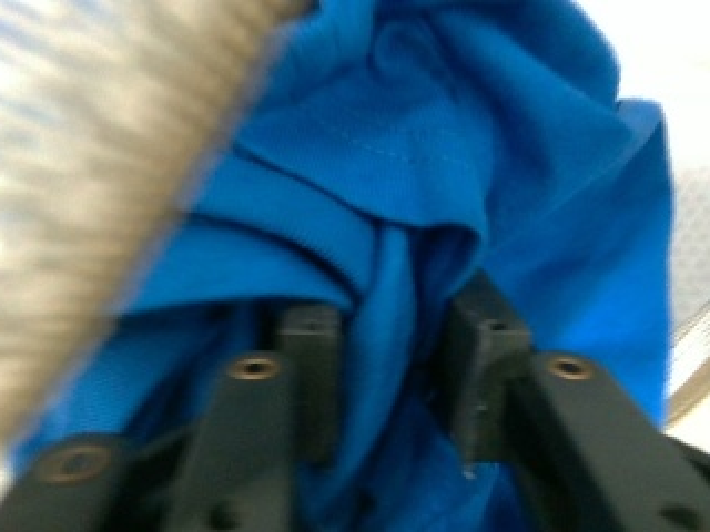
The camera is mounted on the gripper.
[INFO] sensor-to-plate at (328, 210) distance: plate not visible
